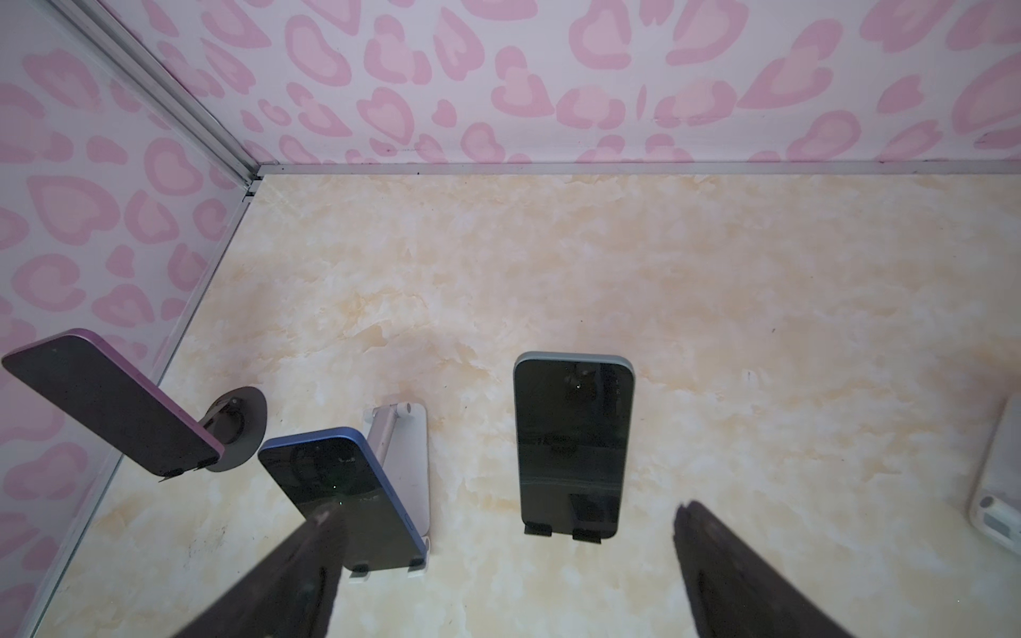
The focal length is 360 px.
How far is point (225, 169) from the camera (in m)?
0.563
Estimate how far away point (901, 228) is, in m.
0.336
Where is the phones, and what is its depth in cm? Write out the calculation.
Pixel: (575, 442)
Edges: (517, 445), (627, 450)
Size in pixels = sqrt((627 - 517)^2 + (450 - 445)^2) = 110 px
Physical size: about 7.1 cm
Distance = focal length * physical size / size in pixels = 360 * 7.1 / 110 = 23.2 cm
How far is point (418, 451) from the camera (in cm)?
33.7
